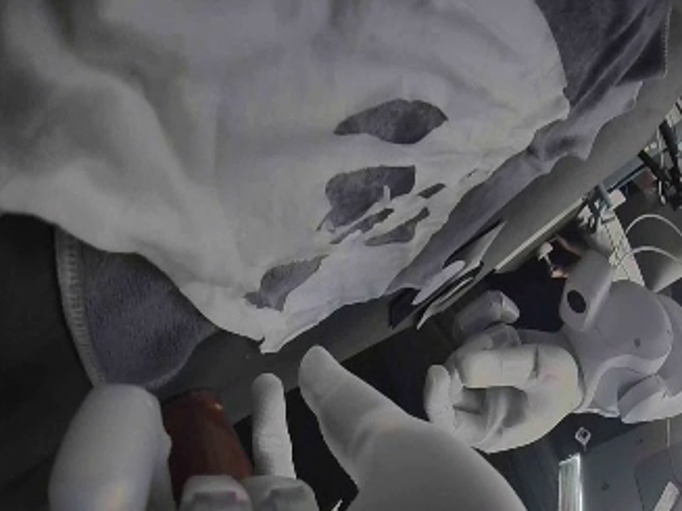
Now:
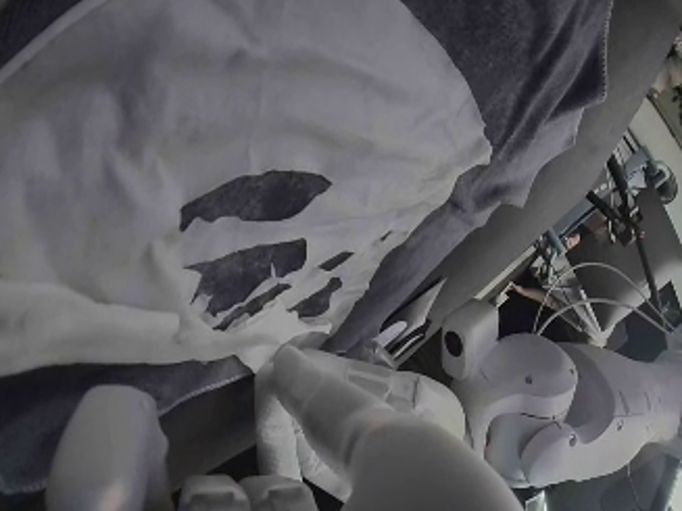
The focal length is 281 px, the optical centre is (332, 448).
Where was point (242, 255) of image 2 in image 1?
[368, 172]
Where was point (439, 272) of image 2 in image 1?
[501, 214]
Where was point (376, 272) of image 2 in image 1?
[455, 207]
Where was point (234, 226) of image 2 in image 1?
[370, 143]
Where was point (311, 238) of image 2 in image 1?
[420, 166]
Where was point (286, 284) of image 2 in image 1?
[391, 209]
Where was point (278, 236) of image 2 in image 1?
[397, 160]
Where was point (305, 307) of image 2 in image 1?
[398, 233]
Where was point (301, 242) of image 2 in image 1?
[411, 169]
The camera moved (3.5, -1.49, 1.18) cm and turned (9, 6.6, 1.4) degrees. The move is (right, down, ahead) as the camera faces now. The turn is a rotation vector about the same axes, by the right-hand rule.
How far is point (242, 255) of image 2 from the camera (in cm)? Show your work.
Same point in image 1: (368, 172)
Lens distortion: too large to triangulate
Depth by eye ≈ 9.5 cm
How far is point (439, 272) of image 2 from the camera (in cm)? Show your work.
Same point in image 1: (501, 214)
Lens distortion: too large to triangulate
Depth by eye ≈ 28.0 cm
